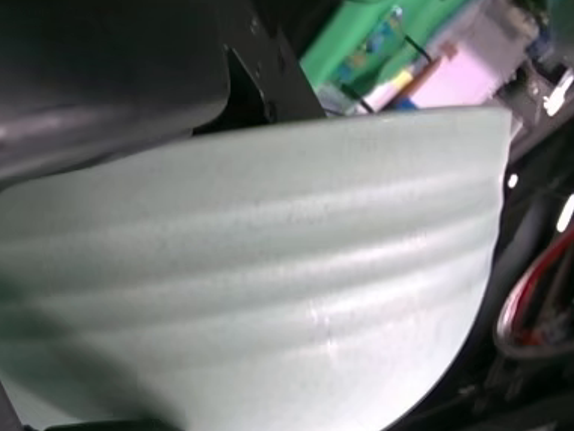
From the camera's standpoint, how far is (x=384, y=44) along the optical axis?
973 mm

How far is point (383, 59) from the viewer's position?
1022 millimetres

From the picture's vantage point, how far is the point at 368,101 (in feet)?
3.618

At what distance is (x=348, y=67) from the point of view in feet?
3.003
